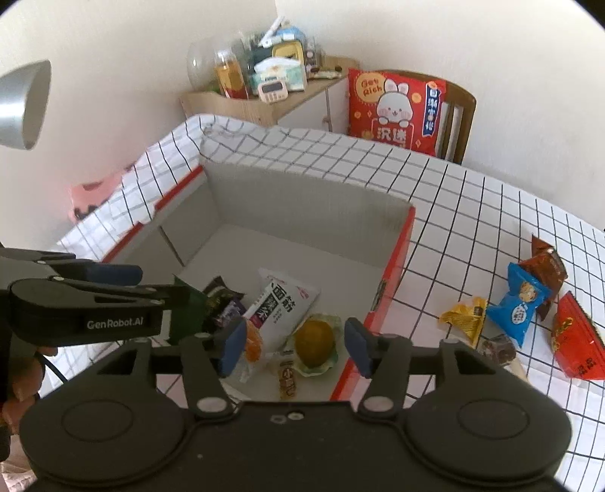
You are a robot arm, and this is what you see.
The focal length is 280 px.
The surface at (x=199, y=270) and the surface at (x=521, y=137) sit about 1.15 m from each other.
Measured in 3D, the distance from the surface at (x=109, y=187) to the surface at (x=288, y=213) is 0.53 m.
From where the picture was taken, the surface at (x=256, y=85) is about 0.71 m away.
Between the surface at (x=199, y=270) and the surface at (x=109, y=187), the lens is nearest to the surface at (x=199, y=270).
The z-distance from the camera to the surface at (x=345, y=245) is 0.33 m.
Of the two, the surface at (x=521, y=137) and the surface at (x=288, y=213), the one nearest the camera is the surface at (x=288, y=213).
